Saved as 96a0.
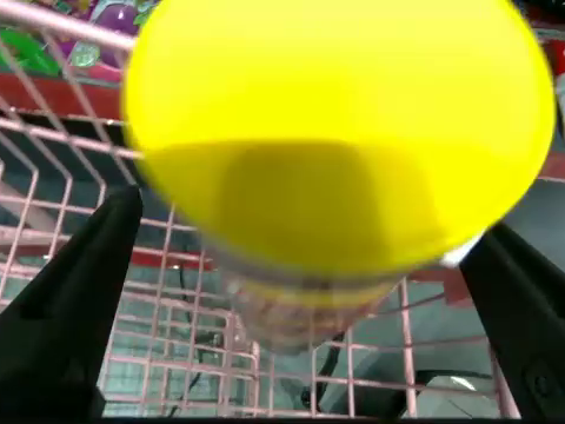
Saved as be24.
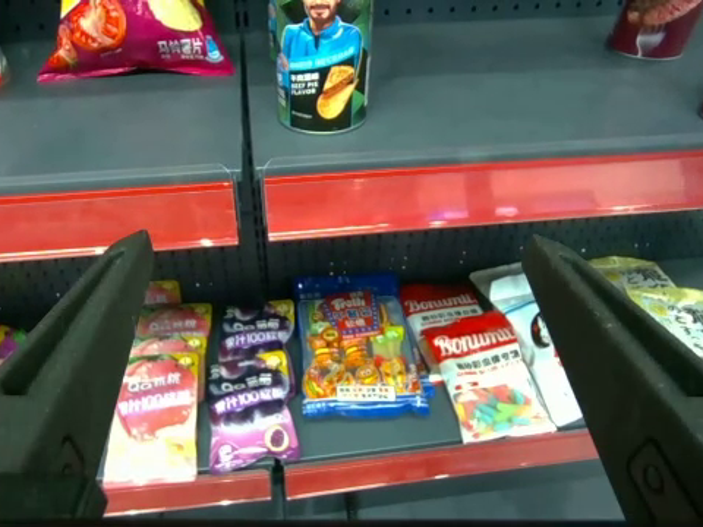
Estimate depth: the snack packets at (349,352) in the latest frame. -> About 0.655m.
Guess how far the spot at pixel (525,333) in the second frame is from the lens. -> About 0.690m.
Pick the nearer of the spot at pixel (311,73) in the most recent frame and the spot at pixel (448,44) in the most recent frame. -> The spot at pixel (311,73) in the most recent frame.
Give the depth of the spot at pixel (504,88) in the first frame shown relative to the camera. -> About 0.064m.
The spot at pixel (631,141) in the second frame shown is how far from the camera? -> About 0.325m.
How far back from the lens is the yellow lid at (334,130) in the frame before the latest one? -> About 0.063m.
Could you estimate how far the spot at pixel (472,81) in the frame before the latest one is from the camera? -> About 0.065m.
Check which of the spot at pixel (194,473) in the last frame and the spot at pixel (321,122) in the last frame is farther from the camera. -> The spot at pixel (194,473) in the last frame.
